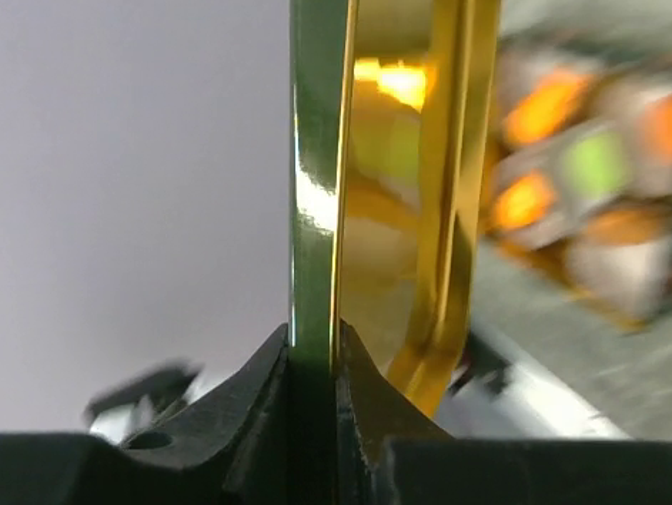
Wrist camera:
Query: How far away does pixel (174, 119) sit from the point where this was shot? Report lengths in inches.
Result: ~27.0 inches
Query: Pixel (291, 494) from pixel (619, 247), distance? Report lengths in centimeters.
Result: ~36.0 centimeters
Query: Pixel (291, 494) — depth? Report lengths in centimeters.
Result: ~11.4 centimeters
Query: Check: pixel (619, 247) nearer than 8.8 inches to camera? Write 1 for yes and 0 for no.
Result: 0
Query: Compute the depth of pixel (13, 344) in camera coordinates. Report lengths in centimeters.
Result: ~70.8 centimeters
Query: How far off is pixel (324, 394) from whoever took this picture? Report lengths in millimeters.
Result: ~112 millimeters
